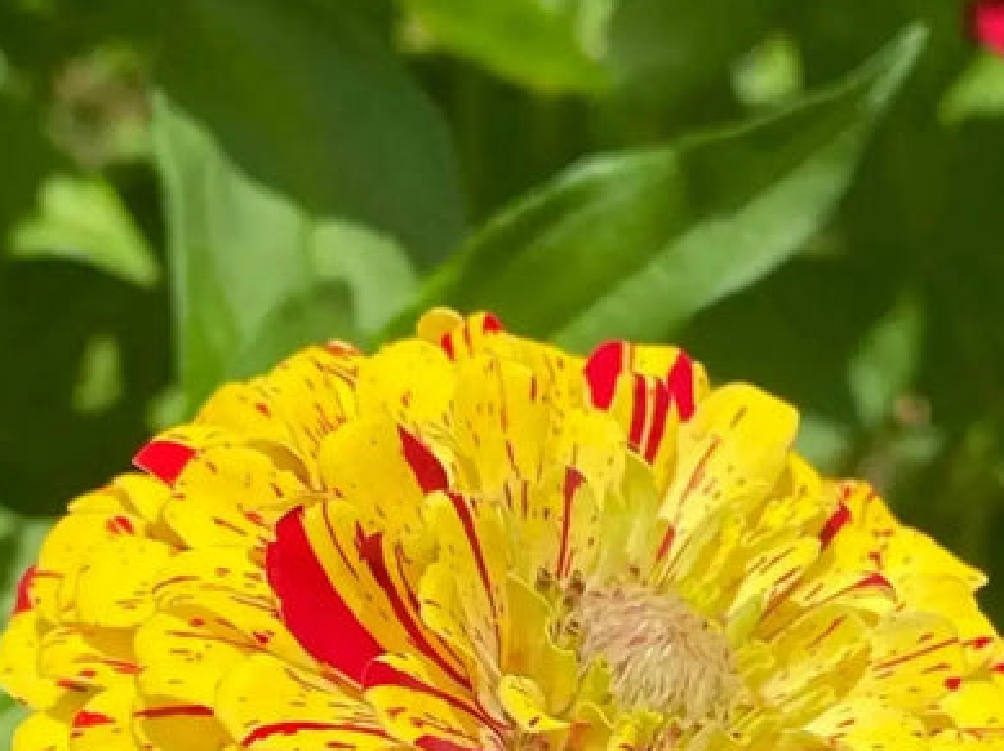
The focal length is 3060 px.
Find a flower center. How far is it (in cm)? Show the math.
Pixel: (656, 651)
Edges: (579, 600), (731, 700)
Size in the image = sqrt((731 - 579)^2 + (700 - 600)^2) = 182 px
True size: about 1.5 cm
Distance from the camera = focal length * true size / size in the image = 3060 * 1.5 / 182 = 25.2 cm
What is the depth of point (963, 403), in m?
0.405
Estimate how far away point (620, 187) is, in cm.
30.5
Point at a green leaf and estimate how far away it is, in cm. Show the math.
Pixel: (669, 220)
Edges: (421, 303), (917, 55)
Size in the image = sqrt((917 - 421)^2 + (303 - 55)^2) = 555 px
True size: about 5.6 cm
Distance from the camera = focal length * true size / size in the image = 3060 * 5.6 / 555 = 30.9 cm
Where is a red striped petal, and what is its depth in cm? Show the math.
Pixel: (316, 602)
Edges: (277, 527), (360, 682)
Size in the image = sqrt((360 - 277)^2 + (682 - 527)^2) = 176 px
True size: about 1.3 cm
Distance from the camera = focal length * true size / size in the image = 3060 * 1.3 / 176 = 22.6 cm
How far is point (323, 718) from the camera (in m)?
0.221
